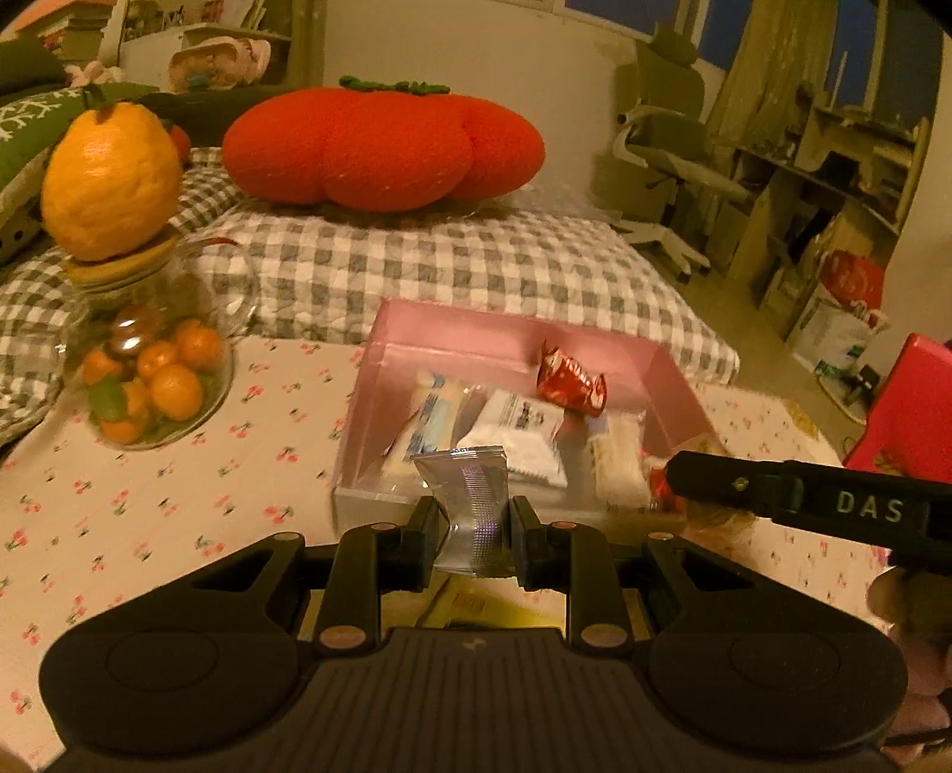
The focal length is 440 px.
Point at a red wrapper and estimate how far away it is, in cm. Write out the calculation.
Pixel: (563, 382)
Opposite edges: (539, 368), (606, 397)
Apparent size = sqrt((606 - 539)^2 + (397 - 368)^2) = 73 px
Real size ≈ 5.9 cm
Distance = focal length * real size / apparent size = 440 * 5.9 / 73 = 35.6 cm
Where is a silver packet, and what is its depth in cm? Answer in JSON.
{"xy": [467, 481], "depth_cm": 14.1}
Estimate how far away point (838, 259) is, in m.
1.170
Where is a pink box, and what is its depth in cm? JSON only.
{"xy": [474, 347], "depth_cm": 37.7}
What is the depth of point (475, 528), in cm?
13.7
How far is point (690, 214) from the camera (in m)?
2.029
